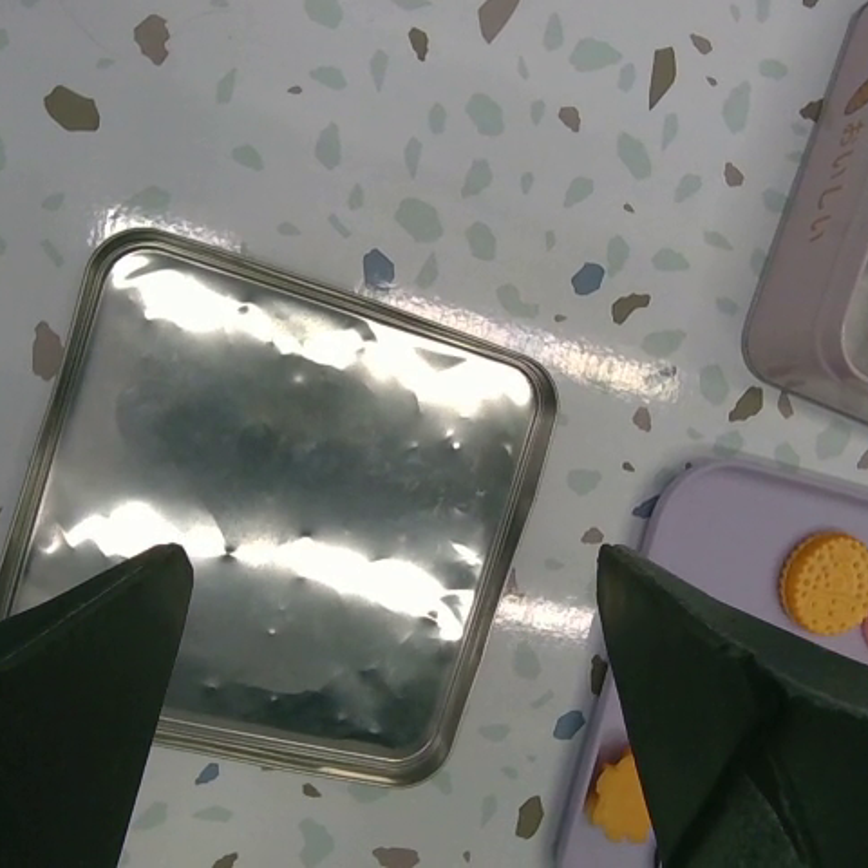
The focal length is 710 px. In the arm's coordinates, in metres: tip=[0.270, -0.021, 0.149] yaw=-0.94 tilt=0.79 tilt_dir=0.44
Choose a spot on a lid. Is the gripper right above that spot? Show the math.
Lid: at (275, 489)
Spot straight below the gripper: (339, 477)
Offset right in the image ≈ -0.025 m
Offset up in the image ≈ -0.004 m
Image right, in the arm's axes = (cos(yaw), sin(yaw)) = (cos(-0.94), sin(-0.94)) = (0.590, -0.808)
Image up, in the arm's axes = (-sin(yaw), cos(yaw)) = (0.808, 0.590)
Move = offset right × image right + offset up × image up = -0.025 × (0.590, -0.808) + (-0.004) × (0.808, 0.590) = (-0.018, 0.018) m
Goal = tip + move = (0.270, -0.021) + (-0.018, 0.018) = (0.252, -0.003) m
Distance to move = √((-0.018)² + 0.018²) = 0.025 m
Lined up (within 0.02 m)? 0.025 ≥ 0.02, so no
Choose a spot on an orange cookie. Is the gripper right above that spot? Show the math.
Orange cookie: at (829, 581)
Spot straight below the gripper: (339, 477)
Offset right in the image ≈ 0.221 m
Offset up in the image ≈ -0.051 m
Image right, in the arm's axes = (cos(yaw), sin(yaw)) = (cos(-0.94), sin(-0.94)) = (0.590, -0.808)
Image up, in the arm's axes = (-sin(yaw), cos(yaw)) = (0.808, 0.590)
Move = offset right × image right + offset up × image up = 0.221 × (0.590, -0.808) + (-0.051) × (0.808, 0.590) = (0.089, -0.209) m
Goal = tip + move = (0.270, -0.021) + (0.089, -0.209) = (0.359, -0.230) m
Distance to move = √(0.089² + (-0.209)²) = 0.227 m
Lined up (within 0.02 m)? 0.227 ≥ 0.02, so no
